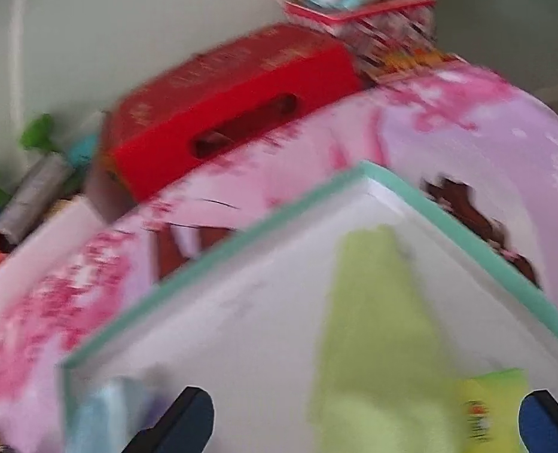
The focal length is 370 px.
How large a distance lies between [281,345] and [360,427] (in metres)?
0.08

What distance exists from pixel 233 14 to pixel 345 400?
668 millimetres

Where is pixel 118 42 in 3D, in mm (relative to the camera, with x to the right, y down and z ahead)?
(-305, -335, 561)

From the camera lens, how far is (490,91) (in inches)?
13.18

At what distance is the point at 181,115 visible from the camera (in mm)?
439

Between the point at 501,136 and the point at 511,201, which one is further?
the point at 501,136

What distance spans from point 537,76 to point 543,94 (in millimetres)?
91

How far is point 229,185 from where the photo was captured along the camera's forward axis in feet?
1.16

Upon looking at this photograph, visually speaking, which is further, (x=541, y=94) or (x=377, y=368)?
(x=541, y=94)

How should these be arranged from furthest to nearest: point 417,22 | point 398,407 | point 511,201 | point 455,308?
point 417,22 → point 511,201 → point 455,308 → point 398,407

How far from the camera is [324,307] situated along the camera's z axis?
229mm

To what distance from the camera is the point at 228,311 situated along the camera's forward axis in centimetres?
25.2

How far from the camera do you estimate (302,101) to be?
1.549 ft

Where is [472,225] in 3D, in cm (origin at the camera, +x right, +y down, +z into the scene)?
(13.1, -0.4, 22.8)

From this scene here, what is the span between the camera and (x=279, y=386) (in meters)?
0.20

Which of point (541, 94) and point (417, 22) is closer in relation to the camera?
point (417, 22)

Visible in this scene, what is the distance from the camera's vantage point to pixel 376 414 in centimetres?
15.1

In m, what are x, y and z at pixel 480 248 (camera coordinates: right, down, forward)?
(0.116, 0.010, 0.190)

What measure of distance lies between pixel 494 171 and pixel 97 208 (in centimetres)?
42.2

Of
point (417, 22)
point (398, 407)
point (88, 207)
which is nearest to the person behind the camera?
point (398, 407)

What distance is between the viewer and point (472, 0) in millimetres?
718

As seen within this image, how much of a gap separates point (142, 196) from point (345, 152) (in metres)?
0.27

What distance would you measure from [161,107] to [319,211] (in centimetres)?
31.9
